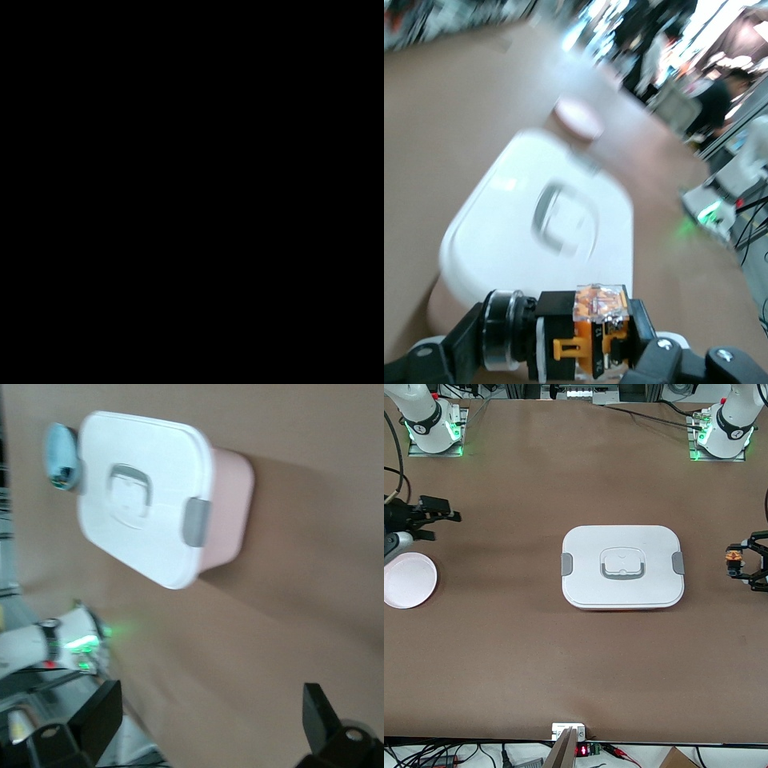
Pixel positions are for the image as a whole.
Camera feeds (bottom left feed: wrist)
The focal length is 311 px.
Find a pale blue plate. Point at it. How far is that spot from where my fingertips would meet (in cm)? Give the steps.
Where the fingertips would meet: at (215, 689), depth ≈ 16.4 cm
Pale blue plate: at (59, 454), depth ≈ 91.4 cm
Forward = object depth - fingertip depth = 91.4 - 16.4 = 75.0 cm
Right of the fingertips ≈ -51.4 cm
Down from the fingertips ≈ -42.5 cm
Total distance = √(forward² + right² + down²) = √(75.0² + (-51.4)² + (-42.5)²) = 100.4 cm
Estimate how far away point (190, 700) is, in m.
0.75
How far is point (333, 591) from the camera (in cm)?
47.7
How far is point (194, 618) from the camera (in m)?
0.68
